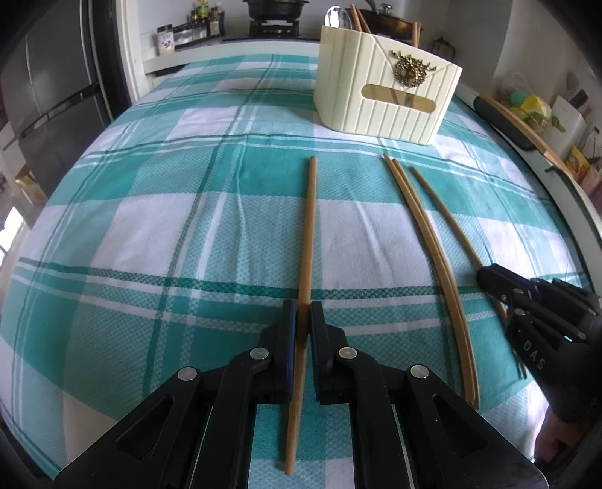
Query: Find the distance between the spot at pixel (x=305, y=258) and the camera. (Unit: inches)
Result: I'd say 5.7 in.
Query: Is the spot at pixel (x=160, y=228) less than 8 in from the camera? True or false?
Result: True.
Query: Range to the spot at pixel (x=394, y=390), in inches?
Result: Close to 2.4 in.
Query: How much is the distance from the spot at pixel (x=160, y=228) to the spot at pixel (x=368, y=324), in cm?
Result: Straight line: 15.8 cm.
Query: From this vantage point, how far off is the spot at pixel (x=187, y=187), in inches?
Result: Approximately 7.0 in.
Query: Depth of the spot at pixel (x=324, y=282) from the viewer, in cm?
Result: Maybe 13.9 cm.
